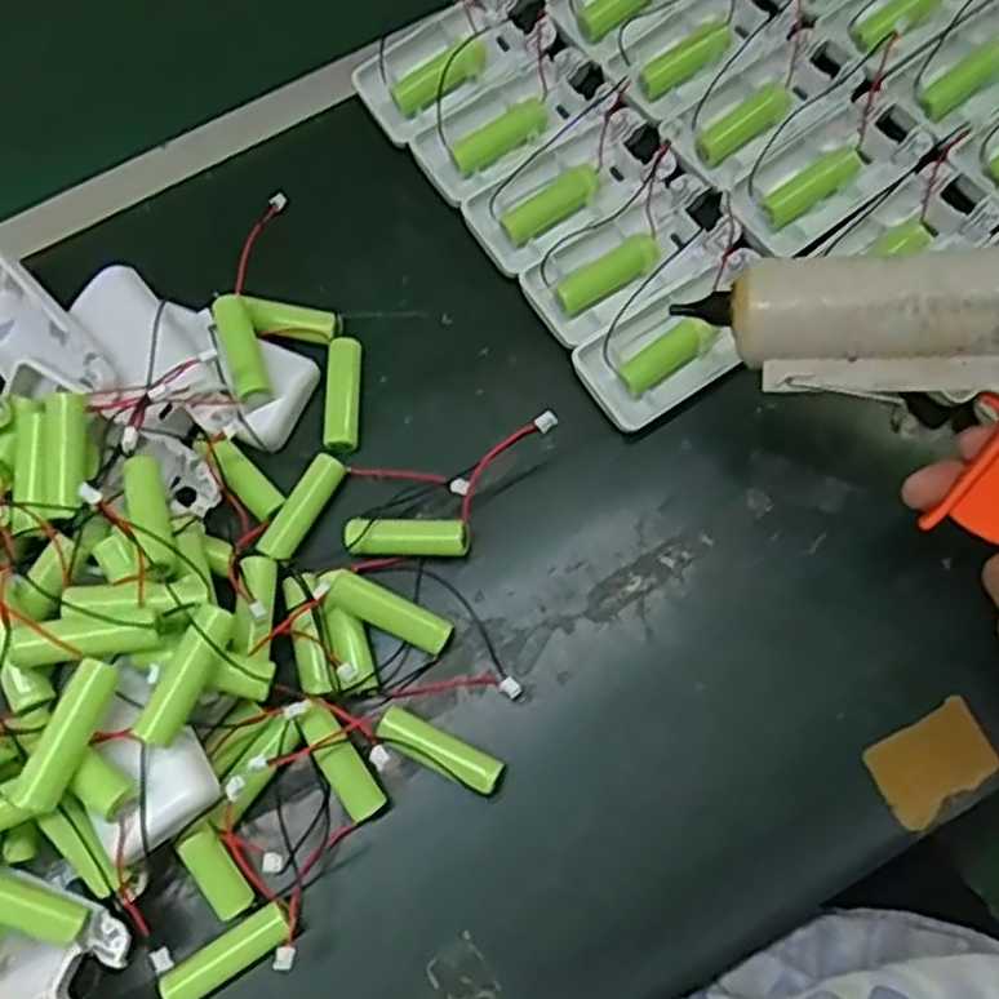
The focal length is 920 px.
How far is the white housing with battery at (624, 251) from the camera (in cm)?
40.2
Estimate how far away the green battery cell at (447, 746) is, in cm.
34.8
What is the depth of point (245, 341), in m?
0.383
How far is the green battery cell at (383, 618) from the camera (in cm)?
36.1
